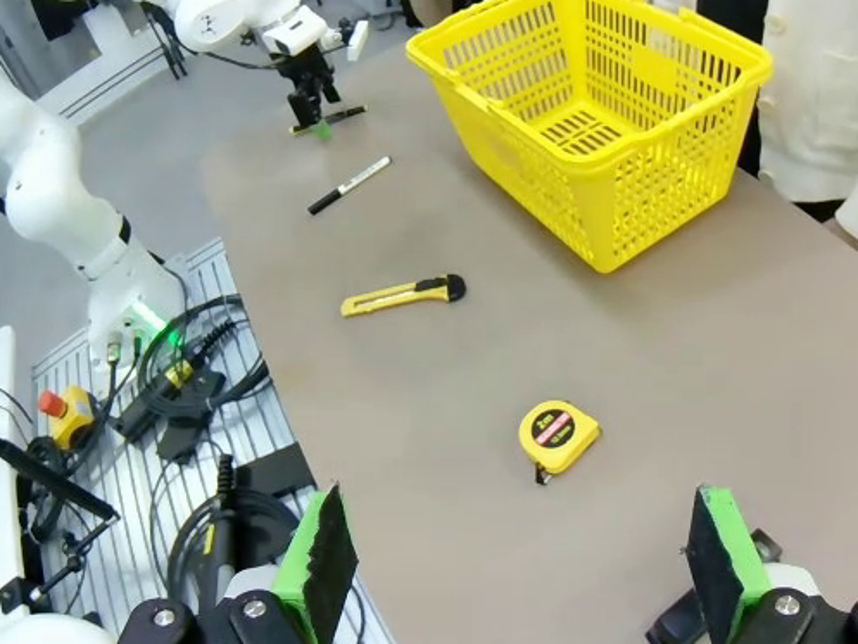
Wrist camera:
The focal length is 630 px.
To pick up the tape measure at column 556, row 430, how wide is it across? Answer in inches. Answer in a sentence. To grasp the tape measure at column 556, row 430, the gripper must open about 2.4 inches.
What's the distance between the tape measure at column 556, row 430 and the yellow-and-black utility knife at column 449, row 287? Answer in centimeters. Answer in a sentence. Measured in 3D, the distance from the tape measure at column 556, row 430 to the yellow-and-black utility knife at column 449, row 287 is 22.0 centimeters.
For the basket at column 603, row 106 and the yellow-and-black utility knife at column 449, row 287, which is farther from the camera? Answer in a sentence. Checking the basket at column 603, row 106 against the yellow-and-black utility knife at column 449, row 287, the farther from the camera turns out to be the basket.
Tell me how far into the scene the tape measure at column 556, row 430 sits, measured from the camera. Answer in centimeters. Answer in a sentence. From where the picture was taken, the tape measure at column 556, row 430 is about 53.4 centimeters away.
